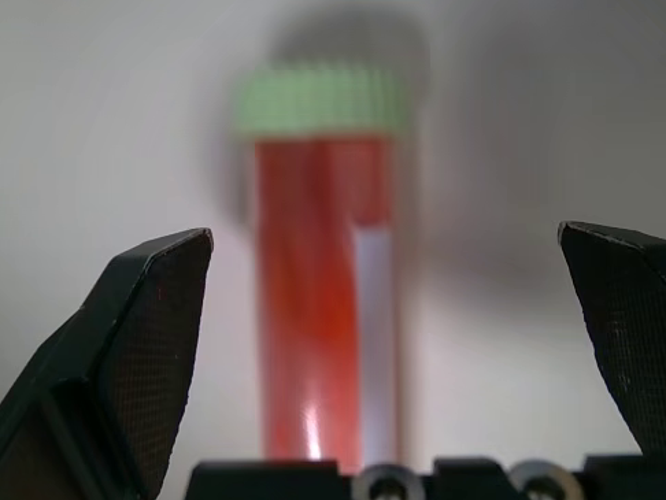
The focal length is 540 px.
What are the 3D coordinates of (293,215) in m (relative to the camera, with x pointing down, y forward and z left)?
(-0.007, 0.102, 0.007)

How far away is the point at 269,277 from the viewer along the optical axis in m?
0.11

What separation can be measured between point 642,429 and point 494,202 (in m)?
0.05

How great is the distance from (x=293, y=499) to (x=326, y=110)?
0.07 metres

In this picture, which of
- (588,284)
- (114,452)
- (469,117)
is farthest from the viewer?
(469,117)

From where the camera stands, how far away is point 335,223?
0.333 ft

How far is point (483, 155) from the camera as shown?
0.12 meters

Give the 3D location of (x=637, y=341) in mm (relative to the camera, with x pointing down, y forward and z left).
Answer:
(13, 80, -45)

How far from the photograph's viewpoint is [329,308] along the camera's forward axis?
10.4cm

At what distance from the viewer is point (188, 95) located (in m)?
0.12

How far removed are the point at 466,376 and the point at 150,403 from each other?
0.07m

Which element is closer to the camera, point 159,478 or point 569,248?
point 159,478

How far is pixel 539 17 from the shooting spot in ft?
0.37

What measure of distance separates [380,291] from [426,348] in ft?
0.09

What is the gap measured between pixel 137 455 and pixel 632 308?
7.2cm

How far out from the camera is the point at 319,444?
111 millimetres

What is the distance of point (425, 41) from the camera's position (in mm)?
116

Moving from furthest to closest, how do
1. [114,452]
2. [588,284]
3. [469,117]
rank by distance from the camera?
[469,117] → [588,284] → [114,452]

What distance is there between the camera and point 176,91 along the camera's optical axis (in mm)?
123

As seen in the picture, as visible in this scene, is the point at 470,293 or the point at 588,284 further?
the point at 470,293

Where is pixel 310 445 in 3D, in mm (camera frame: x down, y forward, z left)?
(39, 111, 4)

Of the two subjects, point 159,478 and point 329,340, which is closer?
point 159,478

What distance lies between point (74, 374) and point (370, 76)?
0.07 meters
